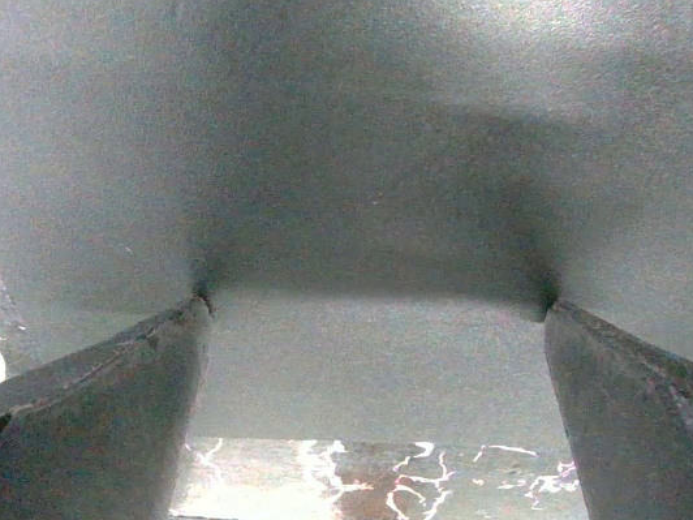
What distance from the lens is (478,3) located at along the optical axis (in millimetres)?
97

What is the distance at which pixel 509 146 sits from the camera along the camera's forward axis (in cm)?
11.5

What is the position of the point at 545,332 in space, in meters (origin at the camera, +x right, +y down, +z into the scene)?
(0.053, 0.020, 0.148)

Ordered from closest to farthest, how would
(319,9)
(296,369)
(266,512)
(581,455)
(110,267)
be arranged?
(319,9)
(581,455)
(110,267)
(296,369)
(266,512)

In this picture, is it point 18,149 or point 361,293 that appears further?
point 361,293

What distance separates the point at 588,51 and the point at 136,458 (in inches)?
4.51

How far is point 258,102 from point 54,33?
0.039 m

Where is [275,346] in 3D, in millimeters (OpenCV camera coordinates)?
(-20, 24, 162)

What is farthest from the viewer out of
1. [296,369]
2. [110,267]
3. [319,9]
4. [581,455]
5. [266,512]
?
[266,512]

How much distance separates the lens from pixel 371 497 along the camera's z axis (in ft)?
0.719

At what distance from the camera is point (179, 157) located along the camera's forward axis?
12.2 cm

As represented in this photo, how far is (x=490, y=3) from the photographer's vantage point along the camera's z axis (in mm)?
97

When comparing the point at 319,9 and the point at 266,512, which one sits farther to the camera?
the point at 266,512

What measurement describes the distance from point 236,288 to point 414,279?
4.6 centimetres

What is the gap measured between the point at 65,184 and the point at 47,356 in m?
0.066

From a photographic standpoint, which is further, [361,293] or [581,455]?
[361,293]

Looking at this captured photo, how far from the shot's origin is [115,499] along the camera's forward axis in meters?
0.103

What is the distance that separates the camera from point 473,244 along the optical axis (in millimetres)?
133

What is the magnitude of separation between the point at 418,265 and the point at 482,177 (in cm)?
2.9

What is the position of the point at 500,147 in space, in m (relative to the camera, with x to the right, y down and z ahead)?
(0.032, -0.023, 0.115)

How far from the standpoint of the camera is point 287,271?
0.142 metres

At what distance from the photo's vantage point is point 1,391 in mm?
92

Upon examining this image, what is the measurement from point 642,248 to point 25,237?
0.488 ft
